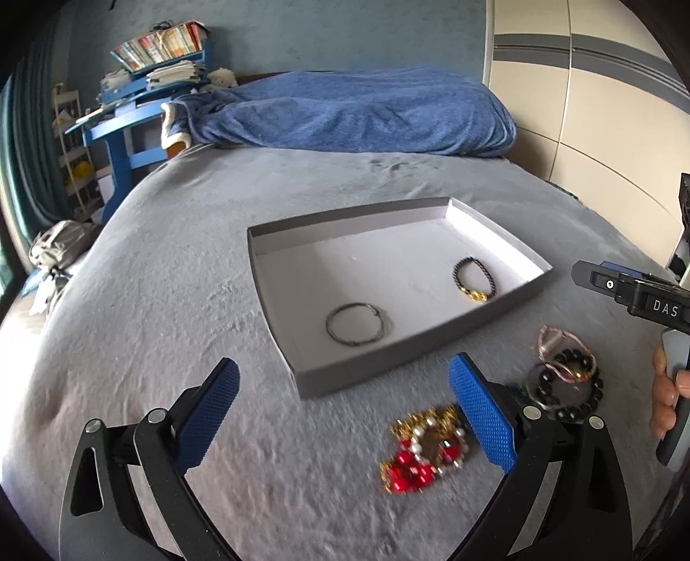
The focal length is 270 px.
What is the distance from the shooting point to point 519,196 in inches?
21.57

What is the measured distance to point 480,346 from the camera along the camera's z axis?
20.0 cm

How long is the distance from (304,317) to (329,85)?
1.095 metres

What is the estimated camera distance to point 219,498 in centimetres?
10.4

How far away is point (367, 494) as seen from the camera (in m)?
0.115

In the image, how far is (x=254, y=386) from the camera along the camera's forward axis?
0.170m

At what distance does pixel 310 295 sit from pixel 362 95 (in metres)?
0.998

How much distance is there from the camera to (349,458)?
0.134m

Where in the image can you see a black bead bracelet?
[569,384]

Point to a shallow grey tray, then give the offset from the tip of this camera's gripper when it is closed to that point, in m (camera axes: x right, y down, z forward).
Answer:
(395, 280), offset (0.051, -0.039, 0.132)

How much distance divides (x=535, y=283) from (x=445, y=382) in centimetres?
15.1

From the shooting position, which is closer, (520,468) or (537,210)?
(520,468)

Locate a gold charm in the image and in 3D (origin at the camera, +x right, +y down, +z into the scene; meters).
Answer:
[478,295], at (0.131, 0.010, 0.238)

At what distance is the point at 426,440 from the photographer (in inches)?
5.51

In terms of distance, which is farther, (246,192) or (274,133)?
(274,133)

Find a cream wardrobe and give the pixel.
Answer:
(595, 108)

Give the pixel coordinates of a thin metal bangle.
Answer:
(355, 325)

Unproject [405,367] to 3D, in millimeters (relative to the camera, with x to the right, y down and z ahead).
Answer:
(45, 60, 187)

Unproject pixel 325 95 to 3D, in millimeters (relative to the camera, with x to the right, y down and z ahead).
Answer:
(-82, -779, 887)

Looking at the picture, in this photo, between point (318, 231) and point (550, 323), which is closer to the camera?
point (550, 323)

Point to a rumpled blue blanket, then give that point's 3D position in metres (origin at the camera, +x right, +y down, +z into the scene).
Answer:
[345,112], at (0.001, -0.605, 0.794)

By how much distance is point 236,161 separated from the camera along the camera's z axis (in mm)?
647

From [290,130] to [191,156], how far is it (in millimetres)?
354
